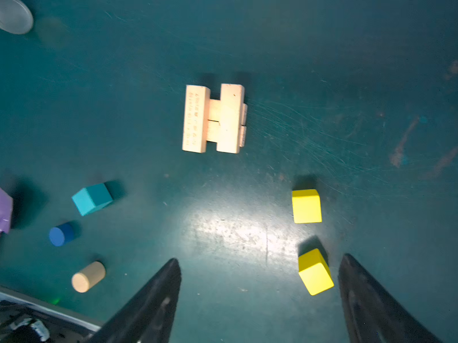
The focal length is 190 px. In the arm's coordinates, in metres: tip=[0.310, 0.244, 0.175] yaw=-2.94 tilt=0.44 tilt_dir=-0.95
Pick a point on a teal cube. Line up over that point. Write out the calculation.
Teal cube: at (91, 199)
Going straight down, the gripper lands at: (275, 189)
Error right in the picture ≈ -0.259 m
Error up in the picture ≈ -0.017 m
Picture right, in the arm's axes = (cos(yaw), sin(yaw)) = (cos(-2.94), sin(-2.94)) = (-0.980, -0.200)
Picture up, in the arm's axes = (-sin(yaw), cos(yaw)) = (0.200, -0.980)
Move = error right * picture right + error up * picture up = -0.259 * (-0.980, -0.200) + (-0.017) * (0.200, -0.980) = (0.250, 0.068) m
Target = tip + move = (0.310, 0.244) + (0.250, 0.068) = (0.560, 0.312) m
Distance to move = sqrt(0.250^2 + 0.068^2) = 0.259 m
Already lined up (within 0.02 m)? 0.259 >= 0.02, so no
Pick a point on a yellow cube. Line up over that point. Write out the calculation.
Yellow cube: at (314, 273)
Going straight down, the gripper lands at: (275, 189)
Error right in the picture ≈ 0.048 m
Error up in the picture ≈ -0.085 m
Picture right, in the arm's axes = (cos(yaw), sin(yaw)) = (cos(-2.94), sin(-2.94)) = (-0.980, -0.200)
Picture up, in the arm's axes = (-sin(yaw), cos(yaw)) = (0.200, -0.980)
Move = error right * picture right + error up * picture up = 0.048 * (-0.980, -0.200) + (-0.085) * (0.200, -0.980) = (-0.064, 0.074) m
Target = tip + move = (0.310, 0.244) + (-0.064, 0.074) = (0.246, 0.318) m
Distance to move = sqrt((-0.064)^2 + 0.074^2) = 0.098 m
Already lined up (within 0.02 m)? 0.098 >= 0.02, so no
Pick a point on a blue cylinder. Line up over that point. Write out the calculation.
Blue cylinder: at (61, 235)
Going straight down, the gripper lands at: (275, 189)
Error right in the picture ≈ -0.338 m
Error up in the picture ≈ -0.078 m
Picture right, in the arm's axes = (cos(yaw), sin(yaw)) = (cos(-2.94), sin(-2.94)) = (-0.980, -0.200)
Picture up, in the arm's axes = (-sin(yaw), cos(yaw)) = (0.200, -0.980)
Move = error right * picture right + error up * picture up = -0.338 * (-0.980, -0.200) + (-0.078) * (0.200, -0.980) = (0.316, 0.144) m
Target = tip + move = (0.310, 0.244) + (0.316, 0.144) = (0.626, 0.388) m
Distance to move = sqrt(0.316^2 + 0.144^2) = 0.347 m
Already lined up (within 0.02 m)? 0.347 >= 0.02, so no
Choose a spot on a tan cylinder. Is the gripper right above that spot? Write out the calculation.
Tan cylinder: at (91, 274)
Going straight down, the gripper lands at: (275, 189)
Error right in the picture ≈ -0.281 m
Error up in the picture ≈ -0.130 m
Picture right, in the arm's axes = (cos(yaw), sin(yaw)) = (cos(-2.94), sin(-2.94)) = (-0.980, -0.200)
Picture up, in the arm's axes = (-sin(yaw), cos(yaw)) = (0.200, -0.980)
Move = error right * picture right + error up * picture up = -0.281 * (-0.980, -0.200) + (-0.130) * (0.200, -0.980) = (0.249, 0.184) m
Target = tip + move = (0.310, 0.244) + (0.249, 0.184) = (0.559, 0.428) m
Distance to move = sqrt(0.249^2 + 0.184^2) = 0.310 m
Lined up (within 0.02 m)? 0.310 >= 0.02, so no
